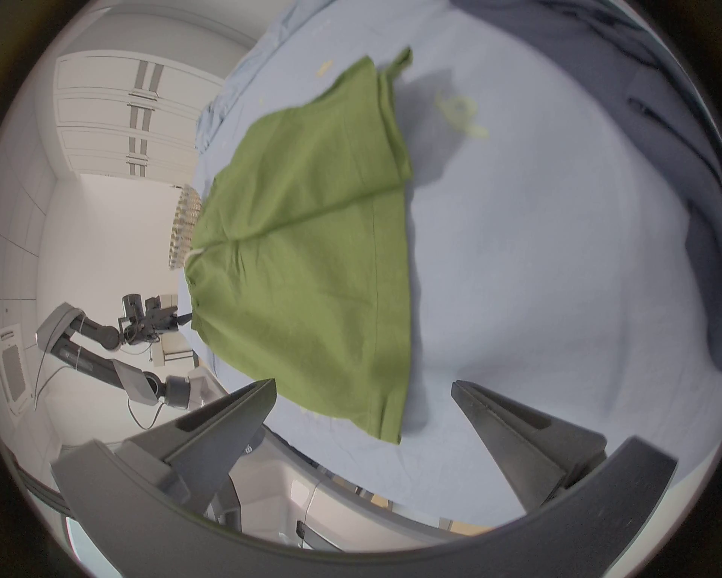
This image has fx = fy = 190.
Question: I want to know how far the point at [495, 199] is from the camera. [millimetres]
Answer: 77 millimetres

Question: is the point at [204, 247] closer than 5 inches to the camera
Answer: no

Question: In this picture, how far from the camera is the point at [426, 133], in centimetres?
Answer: 9.5 centimetres

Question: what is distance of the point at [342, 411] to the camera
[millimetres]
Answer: 123 millimetres

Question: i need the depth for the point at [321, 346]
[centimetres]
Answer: 13.8 centimetres

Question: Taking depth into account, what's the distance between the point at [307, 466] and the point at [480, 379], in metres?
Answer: 0.225 metres

